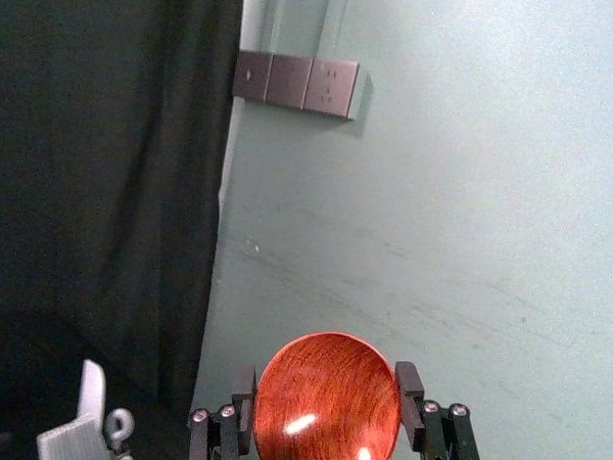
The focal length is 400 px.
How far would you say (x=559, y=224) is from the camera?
0.566m

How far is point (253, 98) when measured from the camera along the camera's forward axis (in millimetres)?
785

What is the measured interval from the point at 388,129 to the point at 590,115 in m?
0.278

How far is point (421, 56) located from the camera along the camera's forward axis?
2.101ft

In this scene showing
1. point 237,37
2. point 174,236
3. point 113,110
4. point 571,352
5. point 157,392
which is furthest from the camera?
point 157,392

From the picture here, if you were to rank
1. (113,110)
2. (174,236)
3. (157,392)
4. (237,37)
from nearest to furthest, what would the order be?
(113,110), (237,37), (174,236), (157,392)

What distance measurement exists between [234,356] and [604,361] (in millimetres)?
689

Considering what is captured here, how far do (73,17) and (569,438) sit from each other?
97.9cm

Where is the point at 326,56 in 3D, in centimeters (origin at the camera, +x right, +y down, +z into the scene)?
(3.6, -31.4, 72.8)

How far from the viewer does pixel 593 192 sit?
1.779ft

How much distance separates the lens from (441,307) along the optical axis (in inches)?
26.09

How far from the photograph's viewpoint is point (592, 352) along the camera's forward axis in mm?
560

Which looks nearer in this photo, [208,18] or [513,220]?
[513,220]

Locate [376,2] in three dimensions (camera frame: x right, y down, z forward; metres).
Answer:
(0.116, -0.379, 0.669)

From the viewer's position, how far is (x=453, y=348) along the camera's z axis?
2.165 feet

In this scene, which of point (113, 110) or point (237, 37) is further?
point (237, 37)

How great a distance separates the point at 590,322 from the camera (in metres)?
0.557

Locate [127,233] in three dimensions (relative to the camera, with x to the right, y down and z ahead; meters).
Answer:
(-0.369, 0.007, 0.817)

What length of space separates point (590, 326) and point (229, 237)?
66.7 centimetres

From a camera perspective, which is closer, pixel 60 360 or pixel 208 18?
pixel 60 360

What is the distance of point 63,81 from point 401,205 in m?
0.590

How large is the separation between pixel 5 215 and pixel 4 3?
1.042 feet

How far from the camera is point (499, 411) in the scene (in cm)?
63.1
